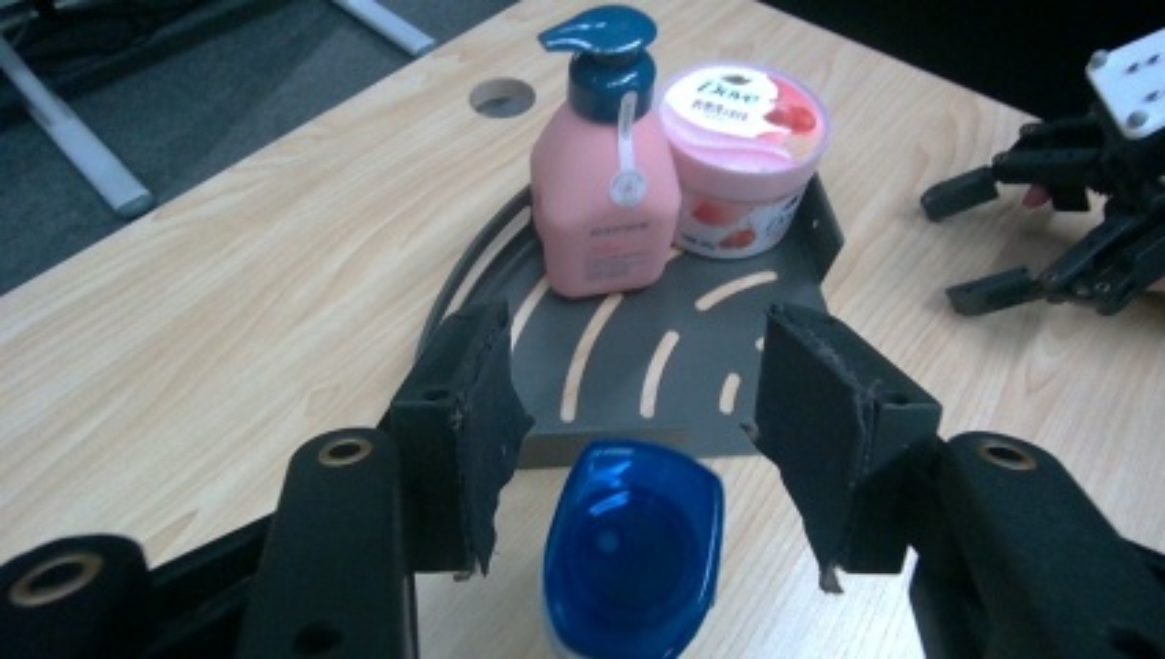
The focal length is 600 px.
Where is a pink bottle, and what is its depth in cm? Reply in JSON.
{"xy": [605, 185], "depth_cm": 27.1}
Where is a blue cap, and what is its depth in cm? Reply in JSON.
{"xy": [636, 528], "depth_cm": 11.1}
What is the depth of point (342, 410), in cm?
30.4
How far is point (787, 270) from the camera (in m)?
0.36
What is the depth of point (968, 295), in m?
0.32
